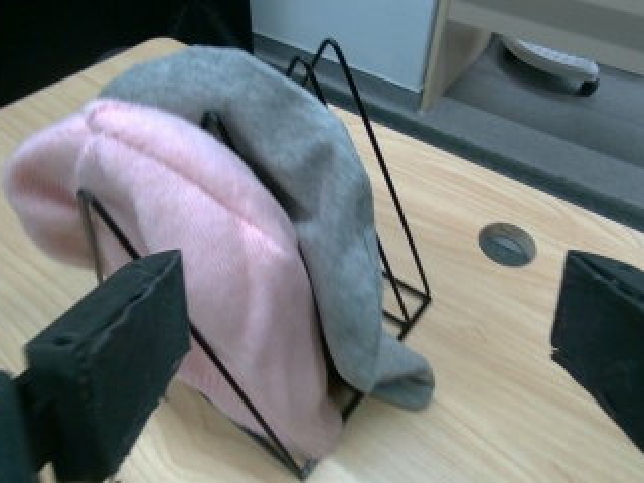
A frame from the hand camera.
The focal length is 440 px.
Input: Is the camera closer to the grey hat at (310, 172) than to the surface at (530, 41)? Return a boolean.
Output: True
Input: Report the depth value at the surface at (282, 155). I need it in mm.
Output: The surface at (282, 155) sits about 177 mm away.
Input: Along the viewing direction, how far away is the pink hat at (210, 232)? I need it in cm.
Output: 16.6 cm, roughly.
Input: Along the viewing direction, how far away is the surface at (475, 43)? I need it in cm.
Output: About 162.9 cm.
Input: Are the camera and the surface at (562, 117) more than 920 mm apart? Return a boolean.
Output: True
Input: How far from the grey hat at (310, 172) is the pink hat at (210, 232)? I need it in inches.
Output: I get 1.9 in.
